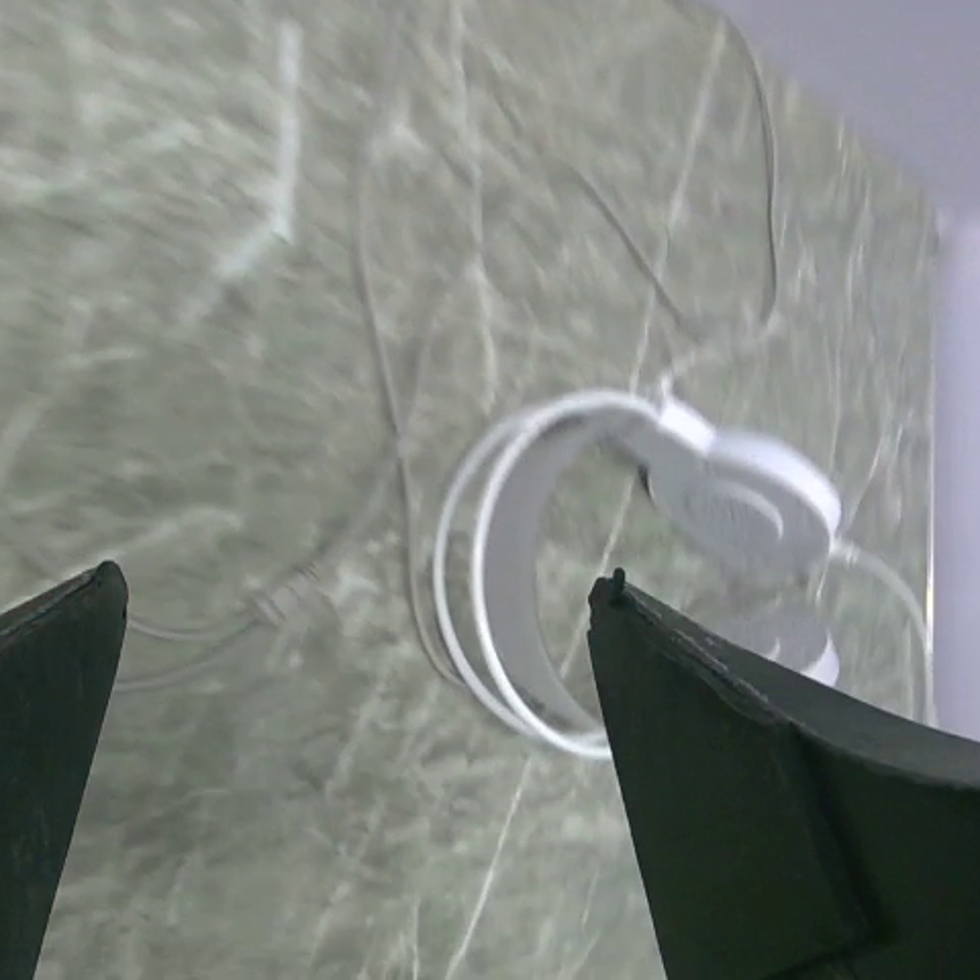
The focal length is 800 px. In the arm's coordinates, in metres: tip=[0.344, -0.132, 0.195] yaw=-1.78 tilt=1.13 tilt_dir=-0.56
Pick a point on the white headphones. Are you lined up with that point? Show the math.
White headphones: at (744, 495)
Going straight down, the gripper lands at: (89, 591)
Gap right in the picture ≈ 0.308 m
Gap up in the picture ≈ 0.054 m
Picture right, in the arm's axes = (cos(yaw), sin(yaw)) = (cos(-1.78), sin(-1.78)) = (-0.208, -0.978)
Picture up, in the arm's axes = (-sin(yaw), cos(yaw)) = (0.978, -0.208)
Move = gap right * picture right + gap up * picture up = 0.308 * (-0.208, -0.978) + 0.054 * (0.978, -0.208) = (-0.011, -0.312) m
New position = tip + move = (0.344, -0.132) + (-0.011, -0.312) = (0.333, -0.444) m
Length of the move = sqrt((-0.011)^2 + (-0.312)^2) = 0.312 m
Lined up (within 0.02 m)? 0.312 >= 0.02, so no
